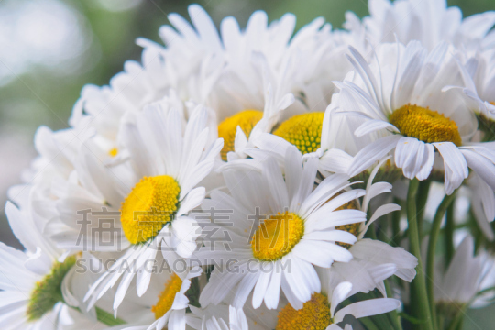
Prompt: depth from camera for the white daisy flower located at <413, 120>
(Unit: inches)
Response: 5.4

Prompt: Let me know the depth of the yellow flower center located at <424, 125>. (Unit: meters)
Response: 0.138

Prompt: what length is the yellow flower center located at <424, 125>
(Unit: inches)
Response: 0.7

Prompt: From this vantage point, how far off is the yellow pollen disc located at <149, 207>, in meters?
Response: 0.145

